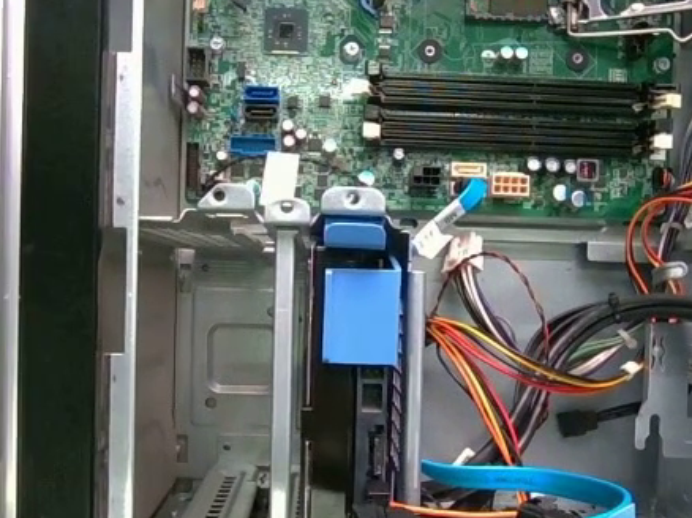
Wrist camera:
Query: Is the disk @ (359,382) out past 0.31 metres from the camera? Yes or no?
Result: no
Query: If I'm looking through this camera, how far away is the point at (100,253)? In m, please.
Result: Its depth is about 0.156 metres.
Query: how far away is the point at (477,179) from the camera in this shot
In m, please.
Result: Estimated at 0.276 metres.
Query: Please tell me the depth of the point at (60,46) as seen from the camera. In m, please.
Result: 0.156 metres, roughly.
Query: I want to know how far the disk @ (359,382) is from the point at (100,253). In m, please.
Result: About 0.077 metres.
